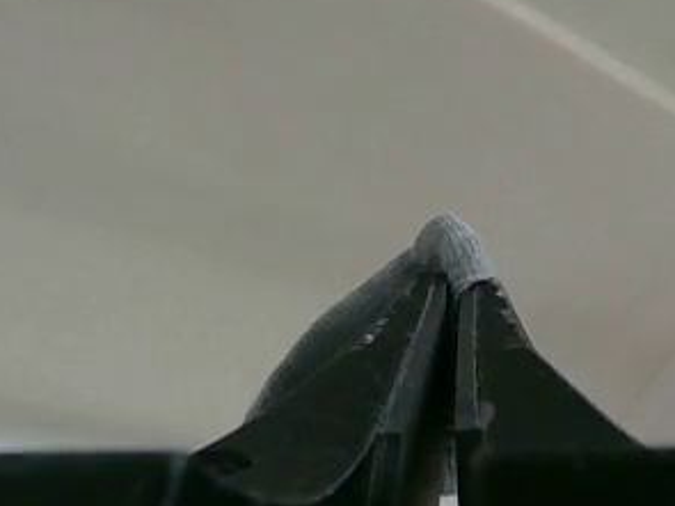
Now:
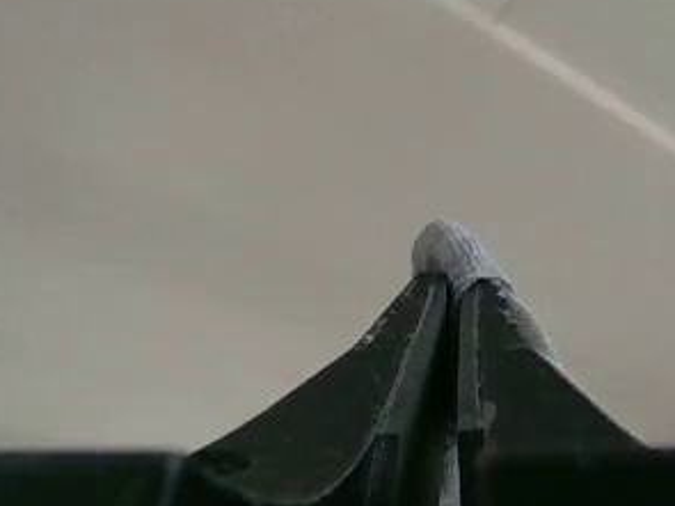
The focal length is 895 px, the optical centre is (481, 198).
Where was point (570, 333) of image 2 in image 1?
[537, 277]
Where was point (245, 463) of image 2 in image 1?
on the gripper
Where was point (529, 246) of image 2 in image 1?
[489, 189]
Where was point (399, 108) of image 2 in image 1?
[345, 49]
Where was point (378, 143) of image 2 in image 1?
[325, 85]
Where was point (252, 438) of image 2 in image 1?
on the gripper
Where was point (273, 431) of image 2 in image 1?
on the gripper
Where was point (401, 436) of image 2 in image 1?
on the gripper
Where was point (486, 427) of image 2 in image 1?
on the gripper
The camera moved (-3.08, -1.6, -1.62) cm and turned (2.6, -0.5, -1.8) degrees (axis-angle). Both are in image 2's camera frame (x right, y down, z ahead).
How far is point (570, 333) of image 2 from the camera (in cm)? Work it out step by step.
Same point in image 1: (537, 277)
Lens distortion: small
Without the rotation = (537, 277) rotated by (-2.6, 0.5, 1.8) degrees = (542, 320)
Disparity in x = 542 - 570 = -28 px
Pixels from centre = 542 - 481 = 61 px
Depth = (focal length * move right - pixels from centre * move ahead) / disparity = (895 * (-3.08) - 61 * (-1.62)) / (-28) = (-2756.6 - (-98.82)) / (-28) = -2657.78 / (-28) = 94.9 cm
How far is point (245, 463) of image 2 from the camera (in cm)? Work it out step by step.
Same point in image 1: it moves with the camera, so can't triangulate
Depth by eye ~ 7.3 cm
